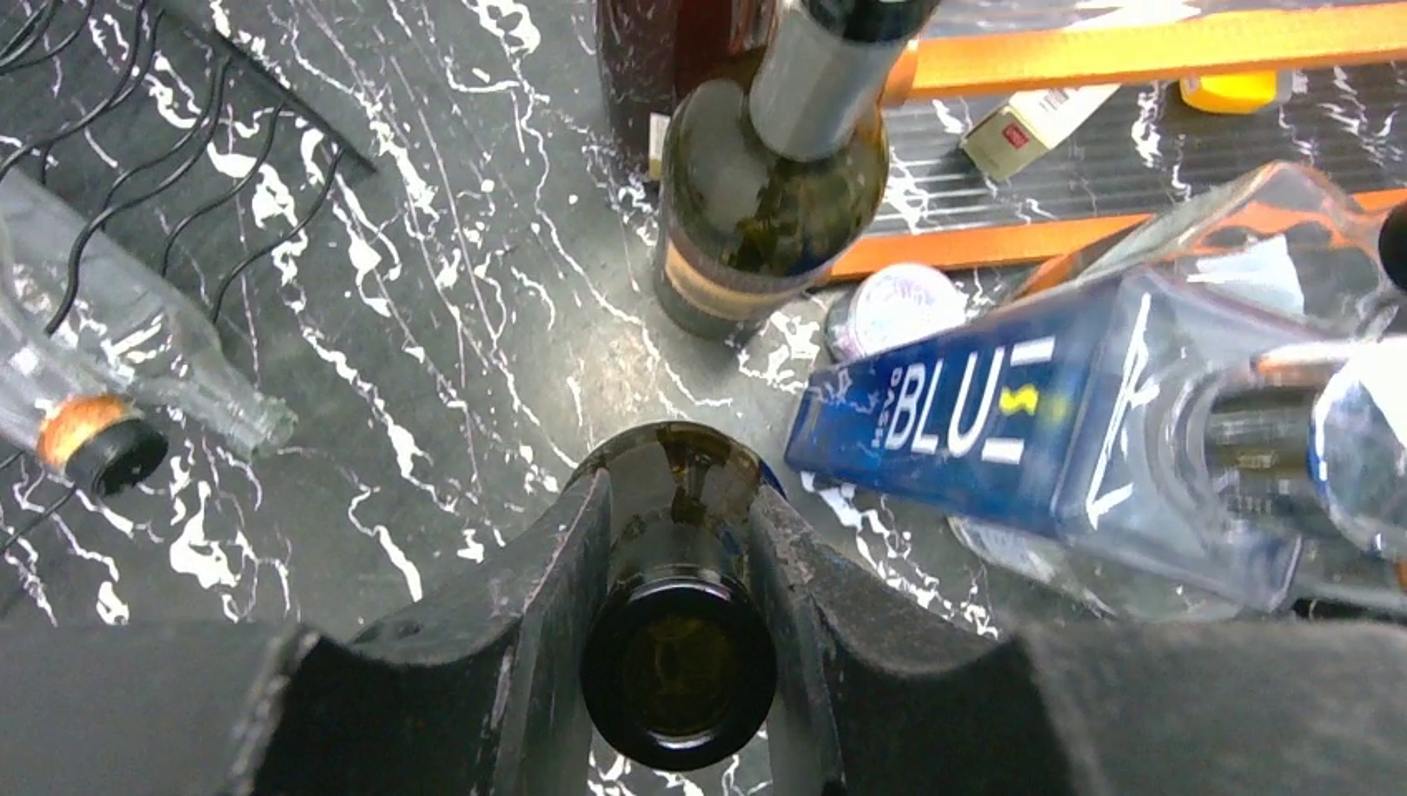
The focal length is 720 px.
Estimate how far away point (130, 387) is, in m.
0.341
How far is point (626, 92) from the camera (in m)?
0.315
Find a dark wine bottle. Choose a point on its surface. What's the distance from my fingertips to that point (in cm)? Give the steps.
Where the fingertips would meet: pixel (679, 490), depth ≈ 14.9 cm
Dark wine bottle: pixel (774, 174), depth ≈ 20.1 cm
Forward = object depth - fingertip depth = 20.1 - 14.9 = 5.2 cm
Right of the fingertips ≈ 2.6 cm
Down from the fingertips ≈ -8.2 cm
Straight-line distance = √(forward² + right² + down²) = √(5.2² + 2.6² + (-8.2)²) = 10.1 cm
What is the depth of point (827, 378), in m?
0.370
